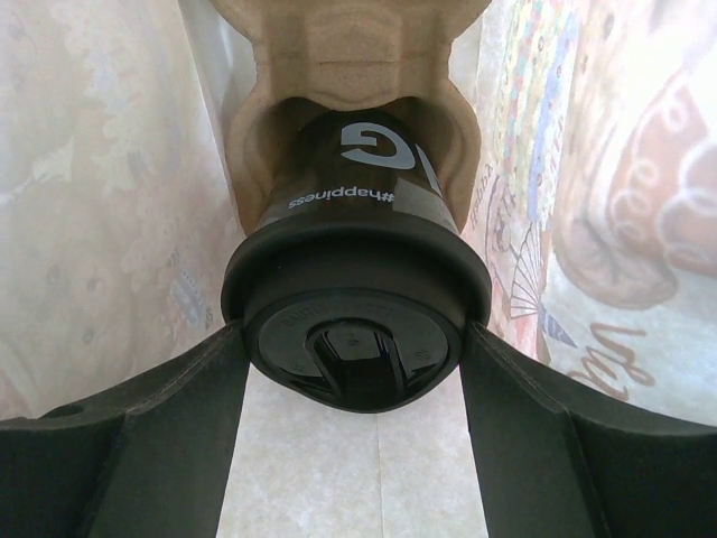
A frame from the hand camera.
Measured from the fingertips, the brown pulp holder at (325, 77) is 96 millimeters away.
